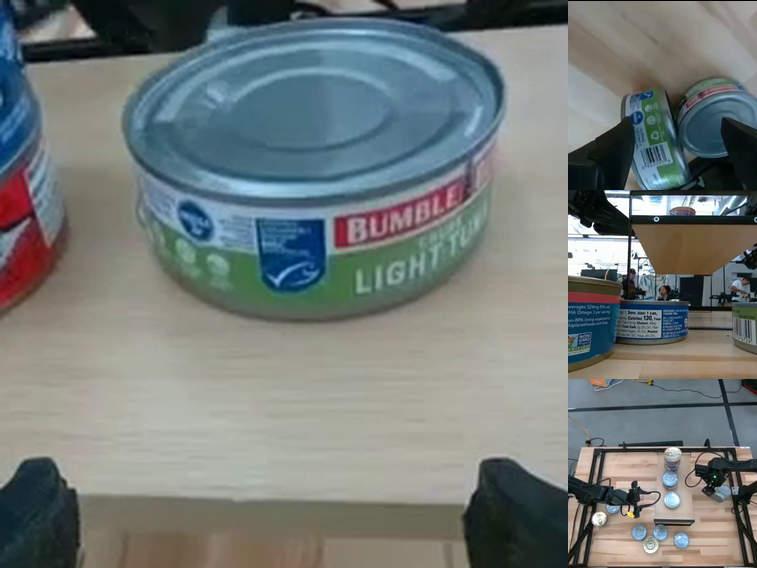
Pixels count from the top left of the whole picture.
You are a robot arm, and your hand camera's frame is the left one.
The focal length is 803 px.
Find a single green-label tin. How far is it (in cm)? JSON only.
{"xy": [317, 159], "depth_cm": 16.2}
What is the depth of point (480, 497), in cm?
10.1
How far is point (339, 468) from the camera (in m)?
0.145
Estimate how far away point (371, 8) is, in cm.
58.0
